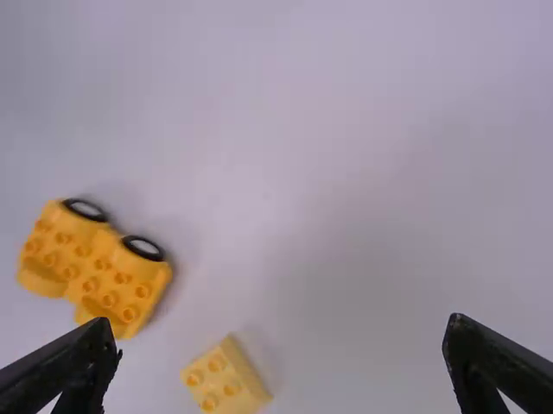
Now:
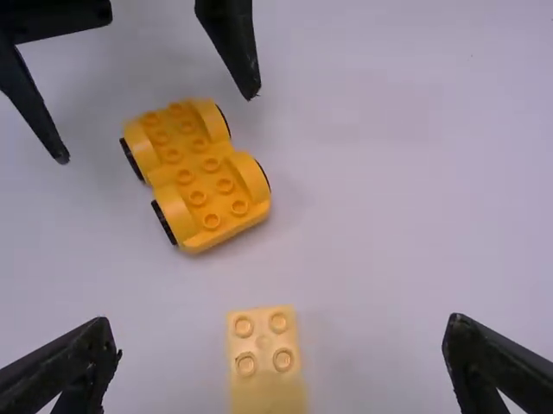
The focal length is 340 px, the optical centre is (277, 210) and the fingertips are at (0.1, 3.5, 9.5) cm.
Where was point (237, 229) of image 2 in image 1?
[153, 304]
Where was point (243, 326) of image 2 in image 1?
[194, 379]
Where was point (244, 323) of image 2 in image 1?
[194, 377]
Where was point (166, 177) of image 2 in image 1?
[77, 295]
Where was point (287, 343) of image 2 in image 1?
[229, 376]
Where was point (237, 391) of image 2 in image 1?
out of view
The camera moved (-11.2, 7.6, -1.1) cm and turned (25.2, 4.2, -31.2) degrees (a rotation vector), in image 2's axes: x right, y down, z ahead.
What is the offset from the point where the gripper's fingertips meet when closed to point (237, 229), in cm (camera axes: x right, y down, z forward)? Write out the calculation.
In image 1: (153, 304)
Lens distortion: small
Corrected for the turn = (153, 304) rotated by (-25.2, -4.2, 31.2) degrees = (12, 383)
Shift in x = 12 - 237 = -225 px
Pixels from centre = 12 - 277 = -265 px
Depth = (focal length * move right - pixels from centre * move ahead) / shift = (340 * (-11.2) - (-265) * (-1.1)) / (-225) = (-3808 - 291.5) / (-225) = -4099.5 / (-225) = 18.2 cm
Right of the camera = (x - centre x) * depth / focal length = (237 - 277) * 18.2 / 340 = -2.1 cm
Down from the camera = (y - centre y) * depth / focal length = (229 - 210) * 18.2 / 340 = 1.0 cm
From the fingertips = (right, down, depth) - fingertips = (-2.1, 1.0, 18.2) - (0.1, 3.5, 9.5) = (-2.2, -2.5, 8.7) cm
Between the fingers? no
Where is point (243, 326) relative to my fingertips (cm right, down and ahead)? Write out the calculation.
In image 1: (194, 379)
Lens distortion: small
Corrected for the turn = (194, 379) rotated by (-25.2, -4.2, 31.2) degrees = (-28, 518)
Shift in x = -28 - 243 = -271 px
Pixels from centre = -28 - 277 = -305 px
Depth = (focal length * move right - pixels from centre * move ahead) / shift = (340 * (-11.2) - (-305) * (-1.1)) / (-271) = (-3808 - 335.5) / (-271) = -4143.5 / (-271) = 15.3 cm
Right of the camera = (x - centre x) * depth / focal length = (243 - 277) * 15.3 / 340 = -1.5 cm
Down from the camera = (y - centre y) * depth / focal length = (326 - 210) * 15.3 / 340 = 5.2 cm
From the fingertips = (right, down, depth) - fingertips = (-1.5, 5.2, 15.3) - (0.1, 3.5, 9.5) = (-1.6, 1.7, 5.8) cm
Between the fingers? no
